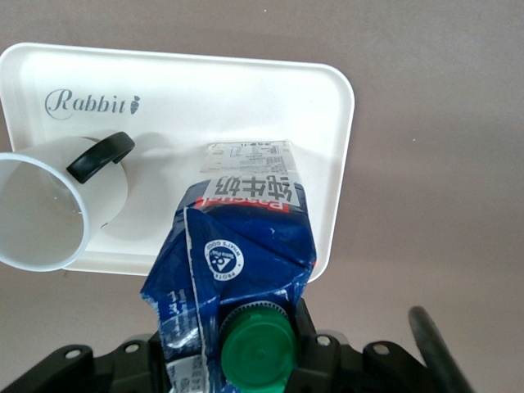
Input: If the wrist turned the camera away from the cup, would it be turning right or left?
Output: right
Input: Suppose a sound pulse were emitted from the camera. Which would it hit sooner, the black handle or the green cap @ (259, 348)?
Output: the green cap
Input: A list of the two items meant to run from right to left was accidentally written left to right. Which item heads that mistaken list, the green cap @ (259, 348) or the cup?
Output: the cup
Input: Which sideways nudge to the green cap @ (259, 348) is the risky one with the black handle nearby, right or left from the camera's view?
Output: left
Input: With one ping from a sonar on the camera, would it pick up the echo off the green cap @ (259, 348) after the one off the black handle?
Output: no
